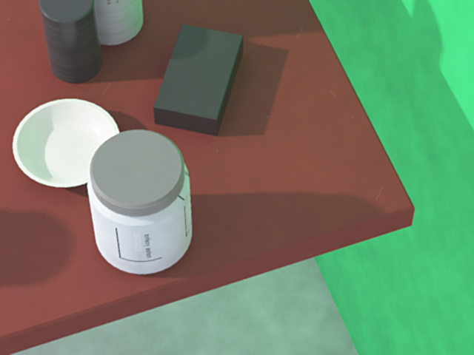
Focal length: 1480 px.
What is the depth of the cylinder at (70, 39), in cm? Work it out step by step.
Physical size ≈ 4.1 cm
Edges: (46, 43), (98, 36)
Size in the image = sqrt((98 - 46)^2 + (43 - 36)^2) = 52 px
Distance = focal length * physical size / size in the image = 1480 * 4.1 / 52 = 116.7 cm
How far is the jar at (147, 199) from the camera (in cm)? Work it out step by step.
Physical size ≈ 7.1 cm
Edges: (91, 209), (189, 193)
Size in the image = sqrt((189 - 91)^2 + (209 - 193)^2) = 99 px
Distance = focal length * physical size / size in the image = 1480 * 7.1 / 99 = 106.1 cm
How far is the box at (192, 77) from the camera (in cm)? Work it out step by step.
Physical size ≈ 5.5 cm
Edges: (165, 69), (231, 89)
Size in the image = sqrt((231 - 165)^2 + (89 - 69)^2) = 69 px
Distance = focal length * physical size / size in the image = 1480 * 5.5 / 69 = 118.0 cm
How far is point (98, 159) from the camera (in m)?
1.041
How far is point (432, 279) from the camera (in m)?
1.487
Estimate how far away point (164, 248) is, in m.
1.069
